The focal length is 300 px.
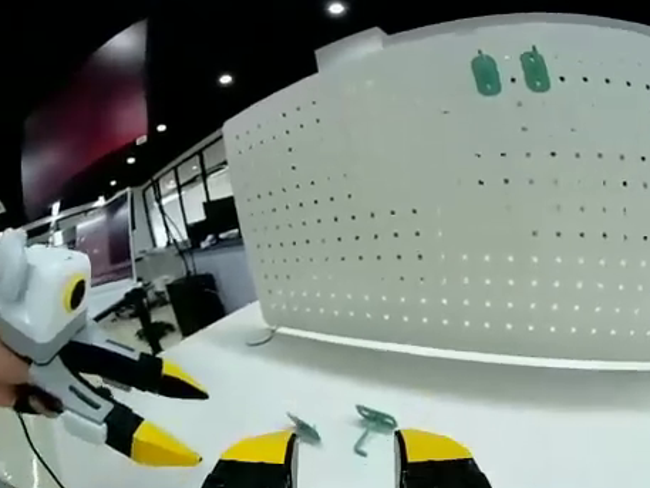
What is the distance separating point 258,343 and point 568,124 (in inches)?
20.38

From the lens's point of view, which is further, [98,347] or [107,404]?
[98,347]

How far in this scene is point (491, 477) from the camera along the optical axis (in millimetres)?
147

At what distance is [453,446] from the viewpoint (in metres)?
0.075

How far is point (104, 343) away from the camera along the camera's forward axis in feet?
0.608

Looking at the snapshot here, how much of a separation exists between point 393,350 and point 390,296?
7.8 cm

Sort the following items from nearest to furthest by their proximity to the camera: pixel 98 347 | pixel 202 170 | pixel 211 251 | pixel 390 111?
1. pixel 98 347
2. pixel 390 111
3. pixel 211 251
4. pixel 202 170

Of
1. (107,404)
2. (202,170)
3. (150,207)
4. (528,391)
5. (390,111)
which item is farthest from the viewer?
(150,207)

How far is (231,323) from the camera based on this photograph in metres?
0.584

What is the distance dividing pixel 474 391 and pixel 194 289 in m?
2.516

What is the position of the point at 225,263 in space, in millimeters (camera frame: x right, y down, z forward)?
(-814, 145, 2365)

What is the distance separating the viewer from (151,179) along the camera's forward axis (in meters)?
5.580

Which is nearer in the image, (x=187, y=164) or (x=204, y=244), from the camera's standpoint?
(x=204, y=244)

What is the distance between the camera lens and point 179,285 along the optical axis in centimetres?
242.8

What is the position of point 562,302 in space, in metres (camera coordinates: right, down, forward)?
(0.243, 0.050, 0.234)

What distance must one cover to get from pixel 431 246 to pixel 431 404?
167 mm

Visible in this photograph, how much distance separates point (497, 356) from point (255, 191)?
407 mm

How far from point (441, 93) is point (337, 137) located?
13.3cm

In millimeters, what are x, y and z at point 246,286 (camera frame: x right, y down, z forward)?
(-615, 322, 2285)

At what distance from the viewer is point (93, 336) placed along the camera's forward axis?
0.181 meters

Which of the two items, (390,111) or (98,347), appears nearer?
(98,347)

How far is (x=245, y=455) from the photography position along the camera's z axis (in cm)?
7.3

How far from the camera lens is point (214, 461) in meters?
0.219
